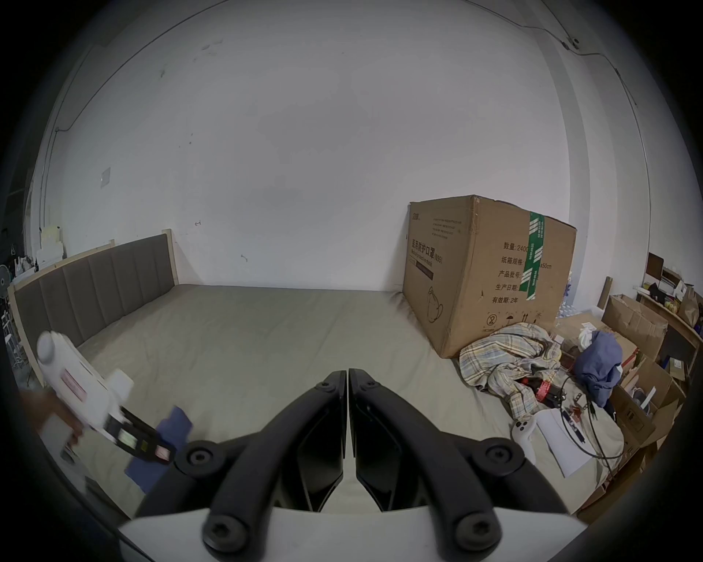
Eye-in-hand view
How far is the spot at pixel (268, 251) from me, looking through this camera? Tell me briefly. 110.5 cm or so.
How far is the spot at pixel (336, 379) from me, looking through this camera? Tell me briefly. 9.5 cm or so.
How far is the spot at pixel (250, 253) from me, looking through this camera? Tell me briefly. 110.5 cm or so.
How far is the spot at pixel (236, 122) from me, looking through this camera? Tell me briefly. 85.3 cm or so.
How far is the spot at pixel (446, 412) from me, looking through this camera? Tell me briefly. 39.6 cm or so.
How far is the spot at pixel (313, 194) from me, looking through this camera? Tell me briefly. 101.7 cm or so.
